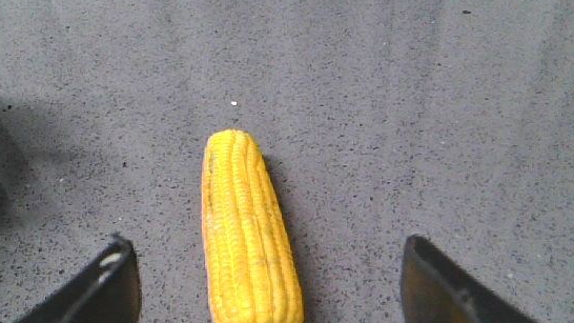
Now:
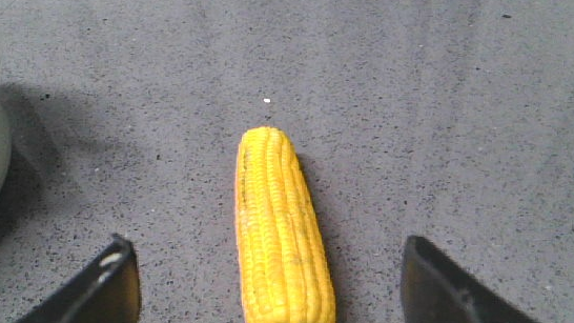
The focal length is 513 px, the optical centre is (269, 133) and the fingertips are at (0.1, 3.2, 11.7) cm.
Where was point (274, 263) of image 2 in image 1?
[240, 265]
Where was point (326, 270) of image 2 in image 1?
[293, 270]
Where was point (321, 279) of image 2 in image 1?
[287, 279]
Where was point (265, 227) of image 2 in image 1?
[231, 230]
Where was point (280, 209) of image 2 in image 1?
[245, 212]
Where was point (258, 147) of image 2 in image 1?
[223, 150]
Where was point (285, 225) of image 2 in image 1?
[251, 227]
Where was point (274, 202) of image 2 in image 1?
[240, 204]
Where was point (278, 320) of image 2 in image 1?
[244, 322]
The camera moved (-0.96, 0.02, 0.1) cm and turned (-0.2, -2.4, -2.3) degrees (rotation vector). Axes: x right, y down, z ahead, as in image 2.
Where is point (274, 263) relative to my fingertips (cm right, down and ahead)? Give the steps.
Same point in image 1: (240, 265)
Lens distortion: small
Without the rotation = (240, 265) rotated by (0.2, 2.4, 2.3) degrees = (256, 262)
Shift in x = 256 - 274 = -18 px
Pixels from centre = 256 - 269 = -13 px
Depth = (focal length * move right - pixels from centre * move ahead) / shift = (513 * (-0.96) - (-13) * 0.1) / (-18) = (-492.48 - (-1.3)) / (-18) = -491.18 / (-18) = 27.3 cm
Right of the camera = (x - centre x) * depth / focal length = (274 - 269) * 27.3 / 513 = 0.3 cm
Down from the camera = (y - centre y) * depth / focal length = (263 - 133) * 27.3 / 513 = 6.9 cm
From the fingertips = (right, down, depth) - fingertips = (0.3, 6.9, 27.3) - (0.1, 3.2, 11.7) = (0.2, 3.7, 15.6) cm
Would the fingertips close on that exact spot? no
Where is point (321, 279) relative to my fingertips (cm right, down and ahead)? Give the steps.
Same point in image 1: (287, 279)
Lens distortion: small
Without the rotation = (287, 279) rotated by (0.2, 2.4, 2.3) degrees = (303, 278)
Shift in x = 303 - 321 = -18 px
Pixels from centre = 303 - 269 = 34 px
Depth = (focal length * move right - pixels from centre * move ahead) / shift = (513 * (-0.96) - 34 * 0.1) / (-18) = (-492.48 - 3.4) / (-18) = -495.88 / (-18) = 27.5 cm
Right of the camera = (x - centre x) * depth / focal length = (321 - 269) * 27.5 / 513 = 2.8 cm
Down from the camera = (y - centre y) * depth / focal length = (279 - 133) * 27.5 / 513 = 7.8 cm
From the fingertips = (right, down, depth) - fingertips = (2.8, 7.8, 27.5) - (0.1, 3.2, 11.7) = (2.7, 4.6, 15.8) cm
Would the fingertips close on that exact spot? no
